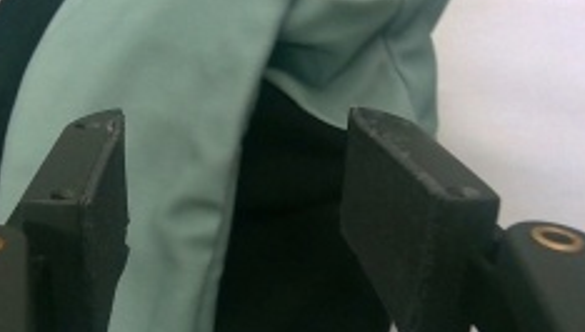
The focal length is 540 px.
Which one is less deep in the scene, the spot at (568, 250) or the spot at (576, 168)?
The spot at (568, 250)
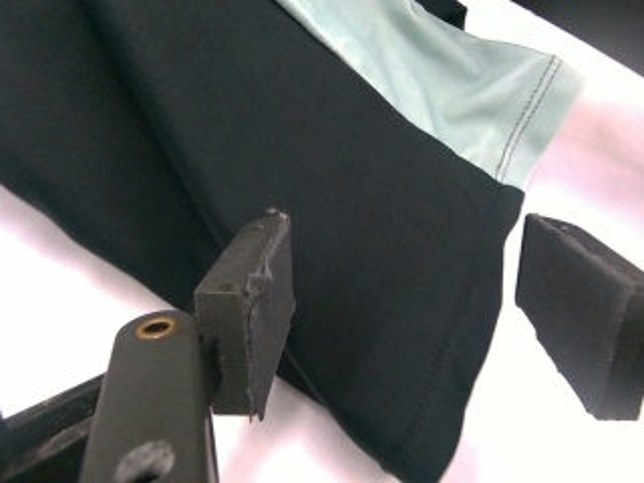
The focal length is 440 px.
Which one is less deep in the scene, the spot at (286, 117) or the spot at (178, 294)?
The spot at (178, 294)
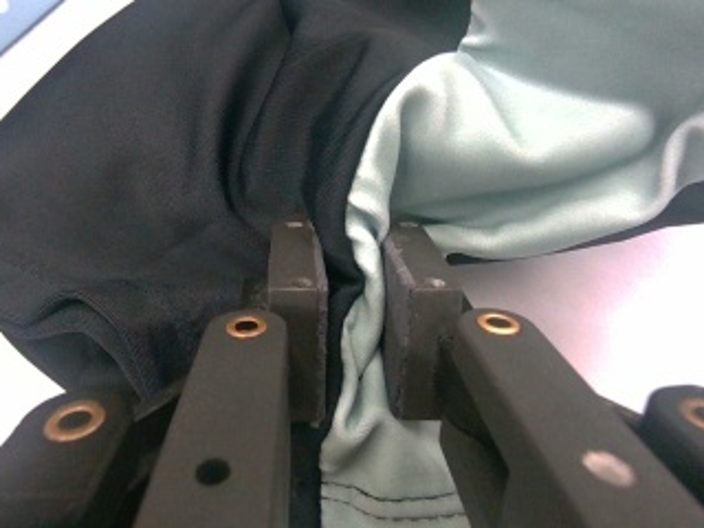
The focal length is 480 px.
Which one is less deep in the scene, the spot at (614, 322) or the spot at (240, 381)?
The spot at (240, 381)
